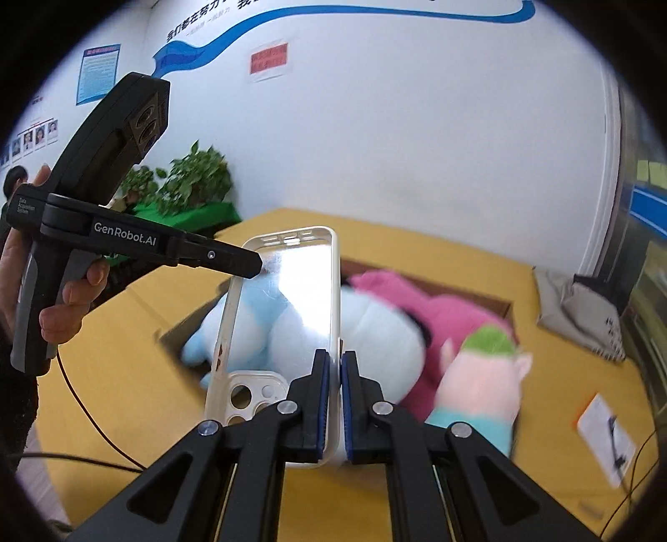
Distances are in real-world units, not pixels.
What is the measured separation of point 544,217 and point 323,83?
3.144ft

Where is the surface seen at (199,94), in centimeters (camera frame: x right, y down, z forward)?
(-80.6, -115.6, 104.8)

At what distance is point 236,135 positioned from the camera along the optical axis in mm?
1091

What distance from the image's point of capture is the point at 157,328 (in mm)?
437

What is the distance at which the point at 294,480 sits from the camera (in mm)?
234

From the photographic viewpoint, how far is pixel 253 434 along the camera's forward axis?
6.8cm

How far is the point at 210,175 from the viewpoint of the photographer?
1102 mm

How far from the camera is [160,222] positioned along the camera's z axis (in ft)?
3.546

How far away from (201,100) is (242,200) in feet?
2.397

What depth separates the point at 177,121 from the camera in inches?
48.50

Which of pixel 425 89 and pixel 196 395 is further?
pixel 425 89

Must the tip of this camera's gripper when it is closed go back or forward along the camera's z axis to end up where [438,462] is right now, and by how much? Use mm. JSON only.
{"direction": "back", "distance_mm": 65}

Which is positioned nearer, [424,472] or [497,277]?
[424,472]

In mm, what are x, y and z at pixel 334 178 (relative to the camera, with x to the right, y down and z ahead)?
(-3, -446, 979)

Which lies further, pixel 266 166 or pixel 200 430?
pixel 266 166

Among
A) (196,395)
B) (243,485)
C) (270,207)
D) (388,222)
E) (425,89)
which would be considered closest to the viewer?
(243,485)

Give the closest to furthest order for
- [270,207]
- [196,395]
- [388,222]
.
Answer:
[196,395]
[388,222]
[270,207]

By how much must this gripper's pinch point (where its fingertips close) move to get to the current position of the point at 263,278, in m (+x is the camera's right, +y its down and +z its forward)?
(-0.058, -0.044, 0.070)

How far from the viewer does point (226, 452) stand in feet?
0.212

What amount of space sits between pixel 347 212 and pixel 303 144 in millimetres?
354

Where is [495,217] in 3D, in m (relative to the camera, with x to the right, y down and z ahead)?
(0.557, -0.247, 0.744)

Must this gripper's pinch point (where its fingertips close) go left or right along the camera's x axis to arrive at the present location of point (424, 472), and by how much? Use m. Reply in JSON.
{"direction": "right", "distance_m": 0.022}

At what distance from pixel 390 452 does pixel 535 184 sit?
36.88 inches

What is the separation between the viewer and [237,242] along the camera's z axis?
2.627ft

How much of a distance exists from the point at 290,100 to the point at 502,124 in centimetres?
83.9

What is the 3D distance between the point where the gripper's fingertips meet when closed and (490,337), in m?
0.209
